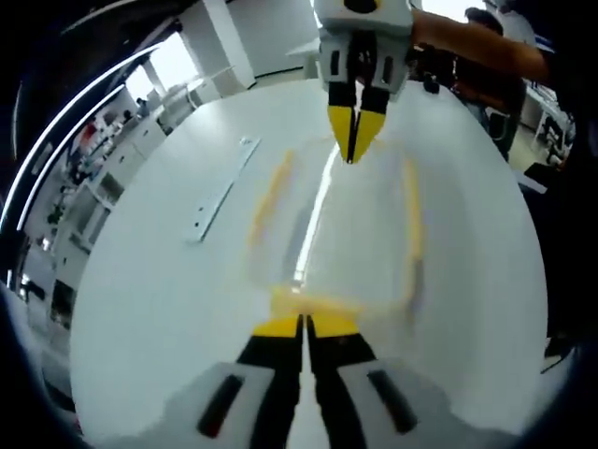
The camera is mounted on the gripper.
> How far would I have to move to get from pixel (315,249) to pixel (455,136) in a straight line, in mm?
396 millimetres.
> How far would I have to move to get from pixel (149,117) to pixel (269,77) in a straight line, in mm?
3078 millimetres.
> How far would I have to move to get from pixel (348,292) to pixel (268,330) in a straight line, in mm?
134 millimetres.
> Say the depth of pixel (315,249). In mm, please.
237 millimetres.
> What distance is pixel (348,292) from the camera at, in mm?
199 millimetres.
> Is pixel (246,100) nearer than 400 millimetres to the camera or not?
No.
> Quick one: depth of pixel (149,117), in mm?
1816 millimetres.
